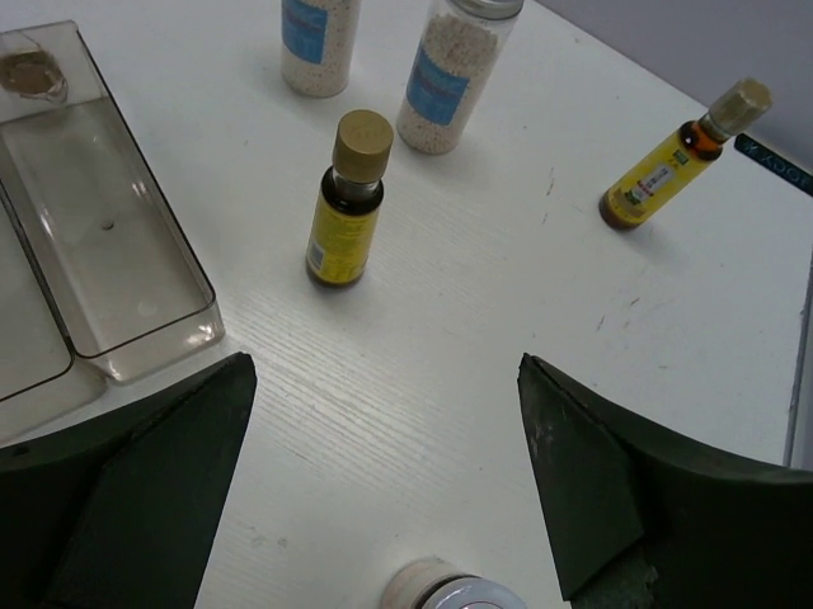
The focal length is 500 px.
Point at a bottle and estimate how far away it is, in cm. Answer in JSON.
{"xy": [644, 189], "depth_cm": 41.4}
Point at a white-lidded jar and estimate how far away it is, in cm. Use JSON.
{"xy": [466, 32], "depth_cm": 32.9}
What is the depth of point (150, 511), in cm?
9.0
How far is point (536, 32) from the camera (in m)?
0.535
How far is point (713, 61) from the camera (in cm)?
52.2
